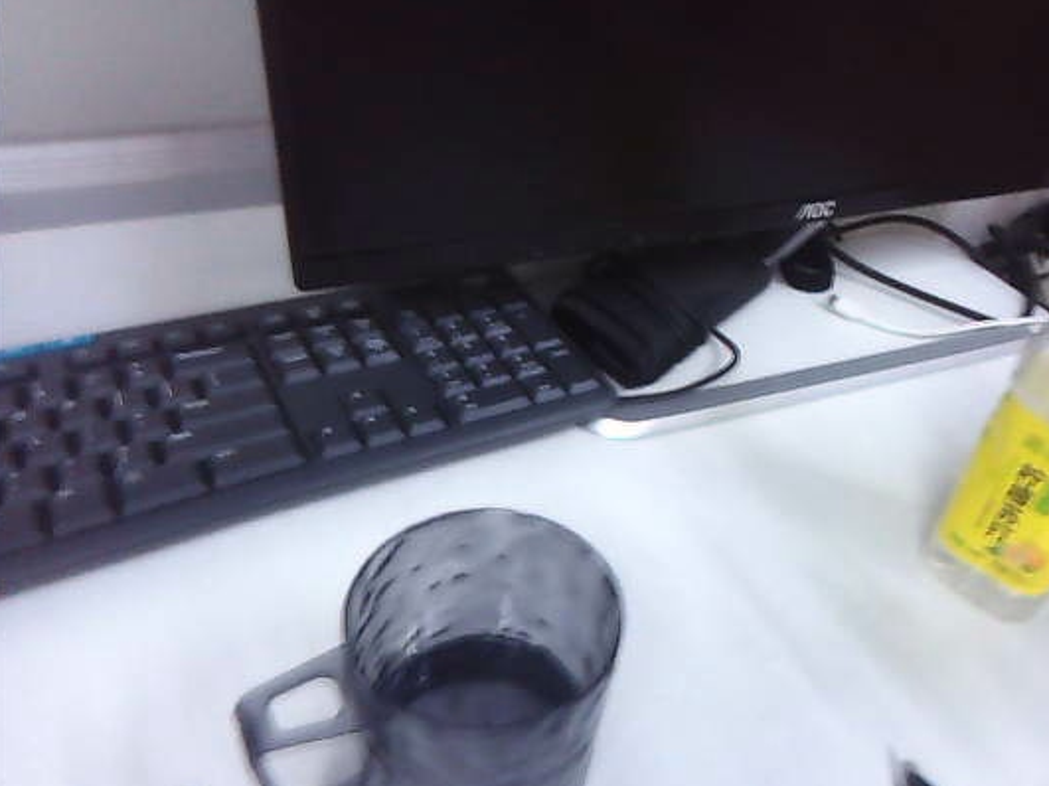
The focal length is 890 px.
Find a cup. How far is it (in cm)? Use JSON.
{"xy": [471, 668], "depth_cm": 31.5}
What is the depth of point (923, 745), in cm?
35.0
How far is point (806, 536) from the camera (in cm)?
42.6
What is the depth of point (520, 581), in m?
0.291
